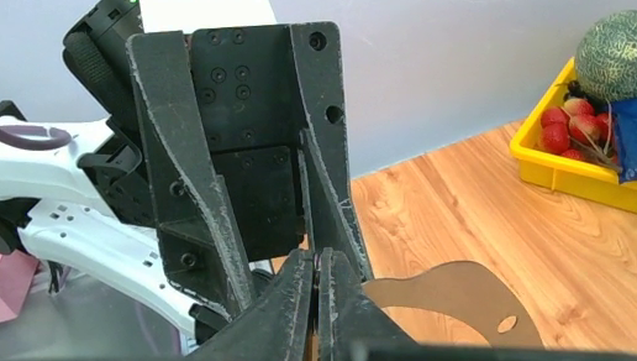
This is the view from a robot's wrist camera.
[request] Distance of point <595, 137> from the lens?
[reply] 65.2 cm
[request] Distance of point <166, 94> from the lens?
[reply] 19.3 cm
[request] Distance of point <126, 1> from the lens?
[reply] 26.8 cm
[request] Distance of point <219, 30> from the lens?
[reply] 20.9 cm
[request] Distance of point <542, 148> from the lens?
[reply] 69.2 cm
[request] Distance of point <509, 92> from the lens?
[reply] 83.9 cm
